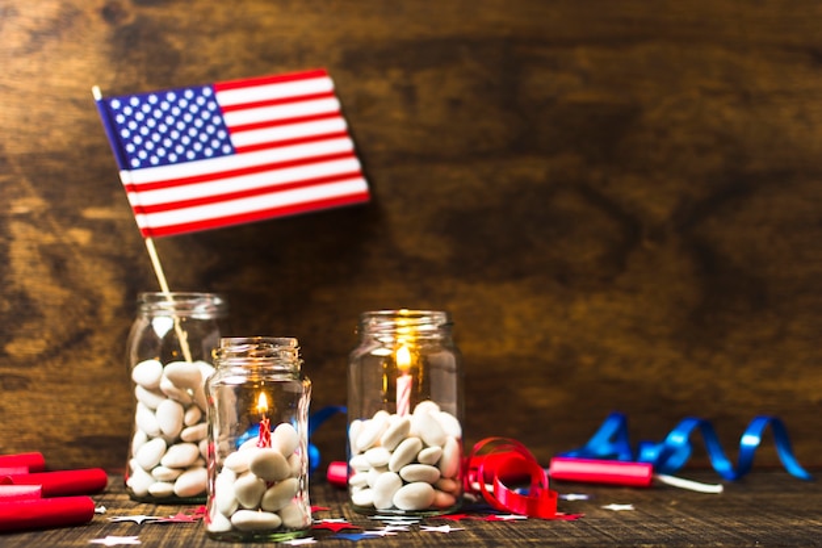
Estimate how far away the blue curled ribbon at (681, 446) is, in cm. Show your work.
Edges: (559, 455), (799, 462)
Physical size ≈ 14.6 cm
Size in the image = √((799 − 559)² + (462 − 455)²) = 240 px
Focal length ≈ 2000 px
Depth = focal length × physical size ÷ size in the image = 2000 × 14.6 ÷ 240 = 121.7 cm
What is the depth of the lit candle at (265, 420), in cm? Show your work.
Edges: (264, 392), (264, 448)
Physical size ≈ 2.8 cm
Size in the image = 448 − 392 = 56 px
Depth = focal length × physical size ÷ size in the image = 2000 × 2.8 ÷ 56 = 100.0 cm
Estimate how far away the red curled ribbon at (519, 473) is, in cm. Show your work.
Edges: (465, 490), (556, 491)
Physical size ≈ 5.0 cm
Size in the image = √((556 − 465)² + (491 − 490)²) = 91 px
Depth = focal length × physical size ÷ size in the image = 2000 × 5.0 ÷ 91 = 109.9 cm
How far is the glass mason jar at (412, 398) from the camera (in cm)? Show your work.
Edges: (406, 309), (406, 513)
Physical size ≈ 11.0 cm
Size in the image = 513 − 309 = 204 px
Depth = focal length × physical size ÷ size in the image = 2000 × 11.0 ÷ 204 = 107.8 cm
